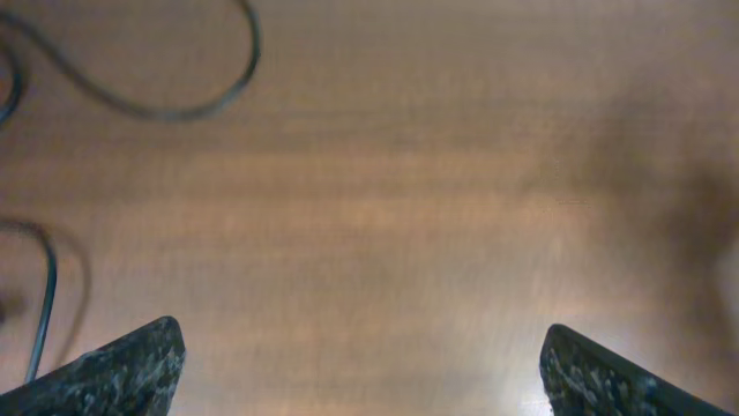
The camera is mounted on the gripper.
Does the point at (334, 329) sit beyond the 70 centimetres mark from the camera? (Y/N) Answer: N
